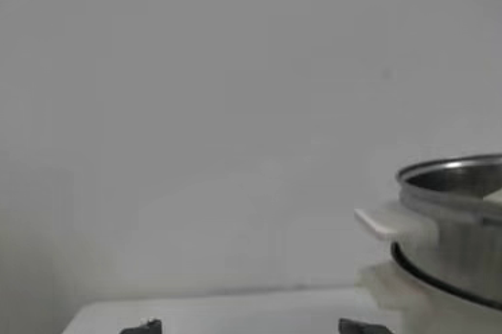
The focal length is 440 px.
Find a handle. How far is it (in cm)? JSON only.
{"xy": [393, 224], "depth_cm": 34.0}
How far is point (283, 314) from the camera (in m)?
0.643
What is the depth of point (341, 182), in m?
0.678
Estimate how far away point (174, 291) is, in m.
0.726
